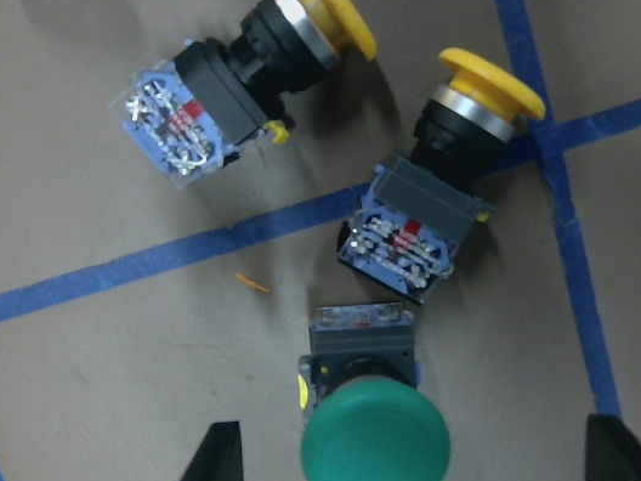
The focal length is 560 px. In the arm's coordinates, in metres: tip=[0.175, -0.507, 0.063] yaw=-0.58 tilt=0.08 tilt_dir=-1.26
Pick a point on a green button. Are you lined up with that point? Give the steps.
Green button: at (376, 445)
Going straight down, the gripper lands at: (408, 431)
Gap right in the image: about -0.010 m
Gap up in the image: about 0.006 m (measured in the arm's xy plane; from this camera angle, the point appears below the landing spot)
Image right, in the arm's axes = (cos(yaw), sin(yaw)) = (cos(-0.58), sin(-0.58)) = (0.836, -0.548)
Image up, in the arm's axes = (-sin(yaw), cos(yaw)) = (0.548, 0.836)
Move = gap right * image right + gap up * image up = -0.010 * (0.836, -0.548) + 0.006 * (0.548, 0.836) = (-0.005, 0.010) m
Target = tip + move = (0.175, -0.507) + (-0.005, 0.010) = (0.170, -0.497) m
Distance to move = sqrt((-0.005)^2 + 0.010^2) = 0.011 m
Lined up (within 0.02 m)? 0.011 < 0.02, so yes
